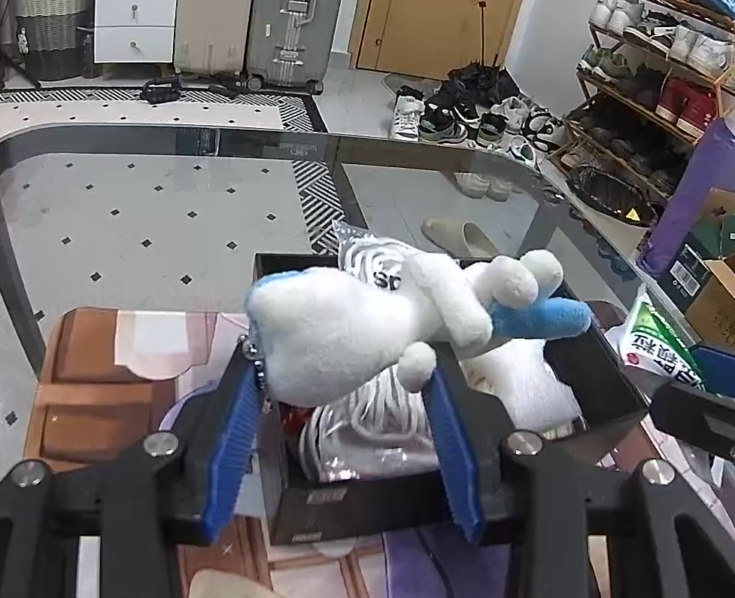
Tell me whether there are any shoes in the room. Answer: Yes, there are shoes on the floor and on a rack.
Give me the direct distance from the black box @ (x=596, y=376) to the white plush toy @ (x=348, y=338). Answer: ~17.4cm
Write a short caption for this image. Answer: Gripper with plush toy over black box
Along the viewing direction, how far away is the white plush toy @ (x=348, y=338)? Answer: ~11.3cm
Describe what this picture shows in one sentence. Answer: A gripper with blue-lined jaws is around a white and blue plush toy above an open black box on a glass table, with shoes and suitcases in the background.
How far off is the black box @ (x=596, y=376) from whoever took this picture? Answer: ~22.7cm
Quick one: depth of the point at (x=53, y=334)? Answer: ~22.9cm
